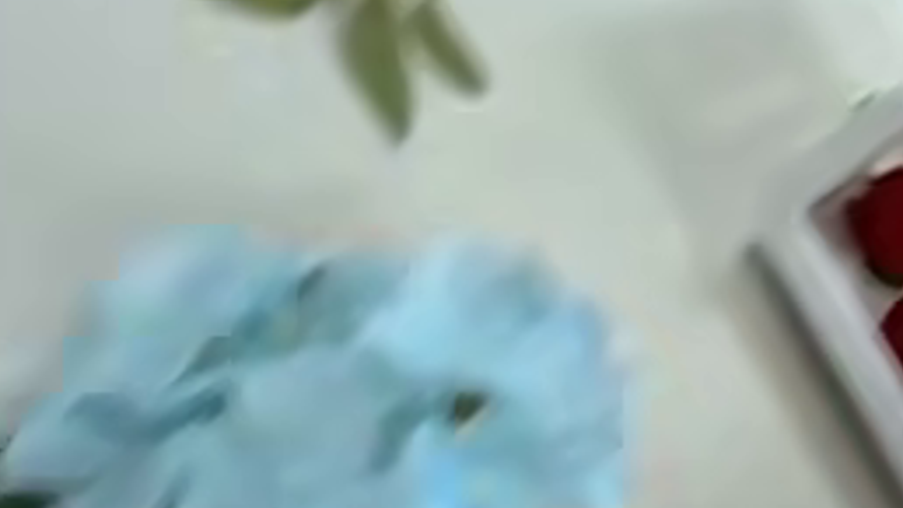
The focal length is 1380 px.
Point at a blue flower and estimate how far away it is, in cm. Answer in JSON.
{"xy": [351, 436], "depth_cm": 32.3}
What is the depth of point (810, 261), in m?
0.654
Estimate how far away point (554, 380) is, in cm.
34.5
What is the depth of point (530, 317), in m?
0.354
